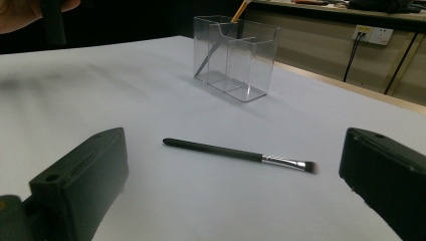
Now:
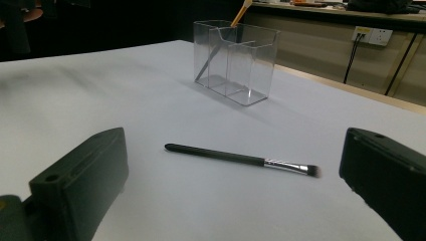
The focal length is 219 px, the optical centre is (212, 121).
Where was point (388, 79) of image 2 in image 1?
[388, 79]
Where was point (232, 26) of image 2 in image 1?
[232, 22]
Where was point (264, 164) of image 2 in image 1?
[262, 160]
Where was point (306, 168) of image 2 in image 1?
[304, 164]
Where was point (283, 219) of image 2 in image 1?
[280, 214]
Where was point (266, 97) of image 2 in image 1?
[265, 94]
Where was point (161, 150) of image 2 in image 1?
[159, 144]
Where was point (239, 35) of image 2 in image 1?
[239, 31]
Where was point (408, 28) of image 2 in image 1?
[409, 28]
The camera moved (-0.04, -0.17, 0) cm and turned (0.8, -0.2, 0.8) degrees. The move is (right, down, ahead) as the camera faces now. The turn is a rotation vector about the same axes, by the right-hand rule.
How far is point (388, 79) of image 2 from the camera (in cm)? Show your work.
Match in image 1: (388, 79)
Lens distortion: small
With the camera's turn undone = (388, 79) rotated by (-0.8, 0.2, -0.8) degrees = (388, 80)
Disparity in y = 80 - 79 = 1 px, too small to triangulate
Depth by eye ≈ 122.5 cm
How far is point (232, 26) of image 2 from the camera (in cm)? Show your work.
Match in image 1: (232, 22)
Lens distortion: small
With the camera's turn undone = (232, 22) rotated by (-0.8, 0.2, -0.8) degrees = (231, 25)
Disparity in x = 231 - 232 = -1 px, too small to triangulate
Depth by eye ≈ 34.5 cm
